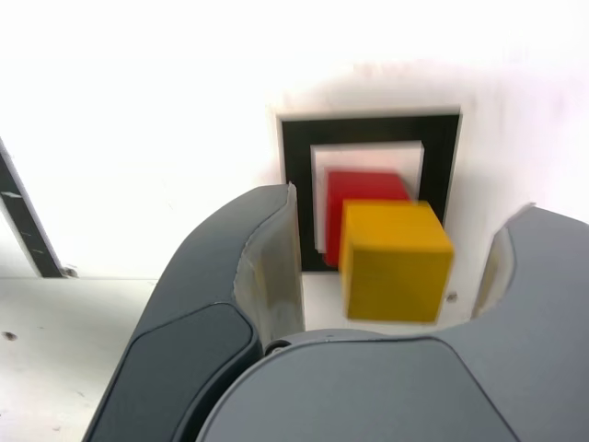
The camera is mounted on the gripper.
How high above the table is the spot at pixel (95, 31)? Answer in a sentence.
Its height is 0.000 m.

